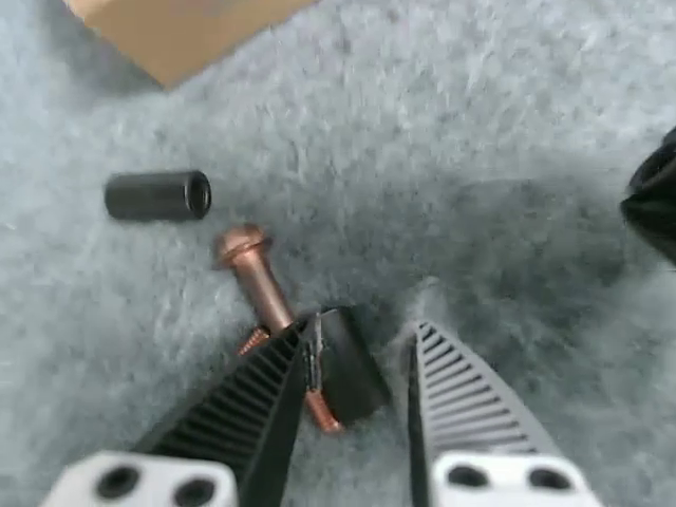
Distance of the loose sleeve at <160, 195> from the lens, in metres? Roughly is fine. 0.17 metres
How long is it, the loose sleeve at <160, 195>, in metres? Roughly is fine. 0.04 metres
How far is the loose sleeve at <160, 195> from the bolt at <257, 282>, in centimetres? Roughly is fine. 5 centimetres
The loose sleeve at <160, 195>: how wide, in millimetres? 17 millimetres
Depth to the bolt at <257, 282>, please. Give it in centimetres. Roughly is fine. 16 centimetres
